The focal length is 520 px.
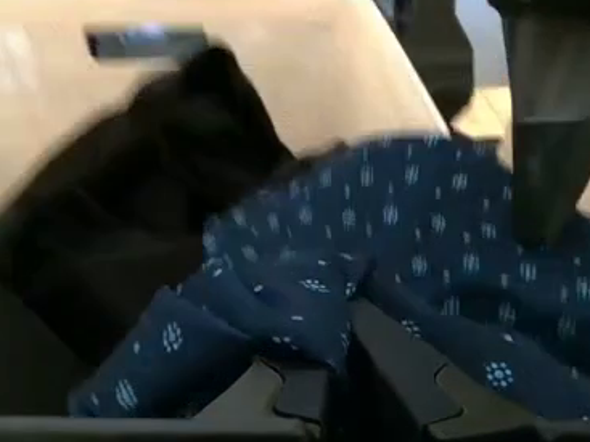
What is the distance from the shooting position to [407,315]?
109mm

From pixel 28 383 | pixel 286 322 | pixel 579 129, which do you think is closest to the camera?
pixel 286 322

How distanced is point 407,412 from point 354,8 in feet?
1.058

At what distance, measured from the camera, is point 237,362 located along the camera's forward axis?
0.083 meters

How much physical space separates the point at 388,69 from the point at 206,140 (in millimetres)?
115

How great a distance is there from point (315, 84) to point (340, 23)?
0.142 feet

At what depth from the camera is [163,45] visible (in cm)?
34.6

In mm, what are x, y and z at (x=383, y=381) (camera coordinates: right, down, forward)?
(12, 21, 69)

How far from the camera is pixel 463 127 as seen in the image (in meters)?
0.421

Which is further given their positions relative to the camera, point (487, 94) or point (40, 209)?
point (487, 94)

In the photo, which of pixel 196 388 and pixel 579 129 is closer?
pixel 196 388

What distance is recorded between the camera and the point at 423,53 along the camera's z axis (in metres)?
0.412

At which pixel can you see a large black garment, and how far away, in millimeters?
(71, 275), 200 millimeters

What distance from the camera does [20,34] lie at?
0.335 meters

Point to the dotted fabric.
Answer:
[441, 285]

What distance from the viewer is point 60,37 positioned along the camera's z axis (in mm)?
339

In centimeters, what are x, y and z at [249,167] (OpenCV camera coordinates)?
(-2.4, -2.8, 27.3)

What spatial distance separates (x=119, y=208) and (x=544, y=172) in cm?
18.2

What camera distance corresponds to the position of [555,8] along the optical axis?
159mm
